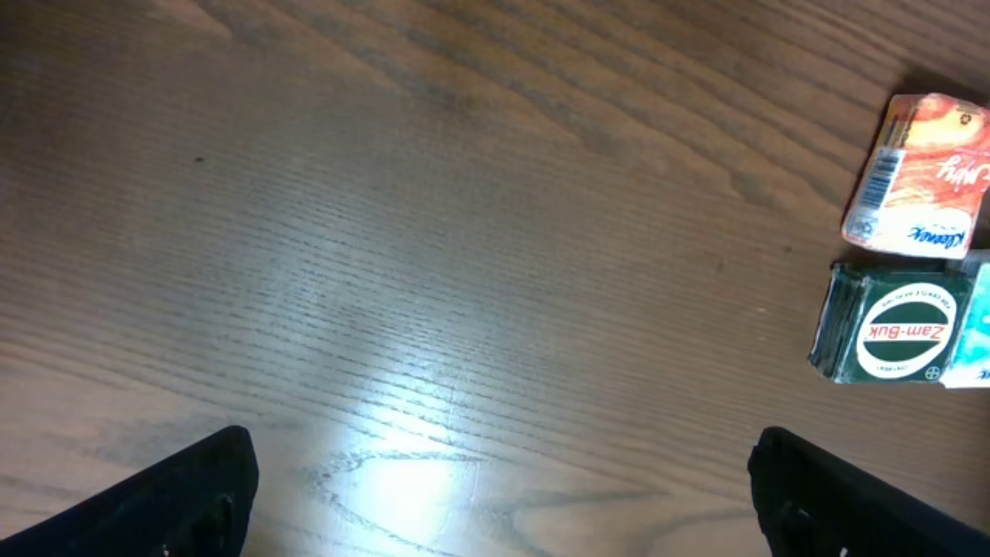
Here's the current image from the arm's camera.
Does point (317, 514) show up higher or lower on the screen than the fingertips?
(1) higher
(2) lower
(2) lower
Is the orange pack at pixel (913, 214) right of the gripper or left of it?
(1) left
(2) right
(2) right
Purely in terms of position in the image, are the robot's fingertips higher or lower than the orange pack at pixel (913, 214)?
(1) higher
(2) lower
(2) lower
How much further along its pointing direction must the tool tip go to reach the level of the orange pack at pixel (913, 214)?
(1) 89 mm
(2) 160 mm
(2) 160 mm
